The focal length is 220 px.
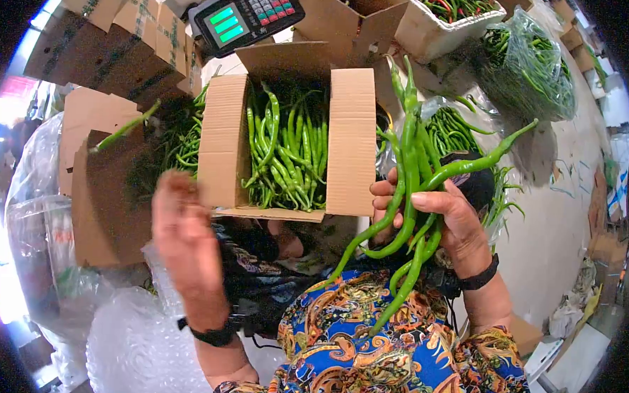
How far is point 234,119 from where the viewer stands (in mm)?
398

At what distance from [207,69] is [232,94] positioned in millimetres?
519

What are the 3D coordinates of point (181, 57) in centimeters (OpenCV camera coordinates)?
(-43.9, -46.2, 50.4)

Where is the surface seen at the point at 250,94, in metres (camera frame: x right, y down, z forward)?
(-0.135, -0.216, 0.408)

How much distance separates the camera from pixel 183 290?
19.6cm

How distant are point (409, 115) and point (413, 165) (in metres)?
0.053

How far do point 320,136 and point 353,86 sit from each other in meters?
0.125

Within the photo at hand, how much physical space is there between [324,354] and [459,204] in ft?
0.834

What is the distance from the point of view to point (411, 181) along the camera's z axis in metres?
0.214

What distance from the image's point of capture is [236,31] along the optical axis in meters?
0.374

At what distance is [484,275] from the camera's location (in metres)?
0.226

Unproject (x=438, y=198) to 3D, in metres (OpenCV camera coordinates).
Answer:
(0.130, 0.002, 0.200)

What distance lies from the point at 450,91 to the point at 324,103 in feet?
1.905

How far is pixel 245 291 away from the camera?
324 mm

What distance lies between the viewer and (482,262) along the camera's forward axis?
223mm

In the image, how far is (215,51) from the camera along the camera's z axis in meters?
0.393

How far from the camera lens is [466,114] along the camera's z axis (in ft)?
1.989
